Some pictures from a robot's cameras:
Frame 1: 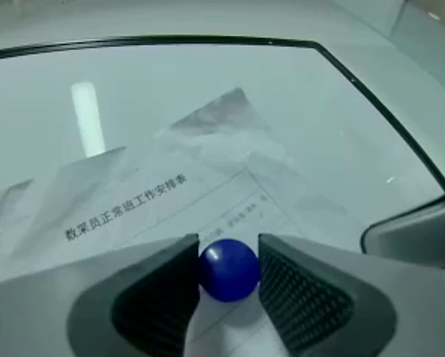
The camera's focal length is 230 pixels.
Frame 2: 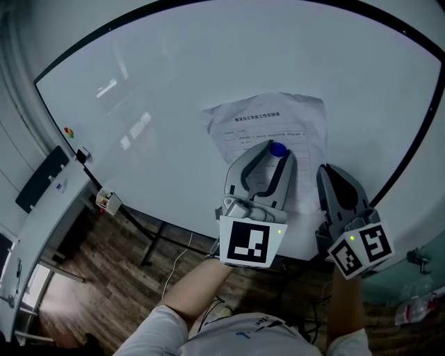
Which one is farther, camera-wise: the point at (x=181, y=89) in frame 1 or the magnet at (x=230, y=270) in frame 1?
point at (x=181, y=89) in frame 1
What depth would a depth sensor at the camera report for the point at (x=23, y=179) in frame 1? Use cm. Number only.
13.7
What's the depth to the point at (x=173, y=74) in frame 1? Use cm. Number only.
22.7
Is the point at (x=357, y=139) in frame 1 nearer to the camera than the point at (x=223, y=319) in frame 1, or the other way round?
point at (x=223, y=319) in frame 1
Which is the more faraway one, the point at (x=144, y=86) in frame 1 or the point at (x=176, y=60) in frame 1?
point at (x=176, y=60) in frame 1
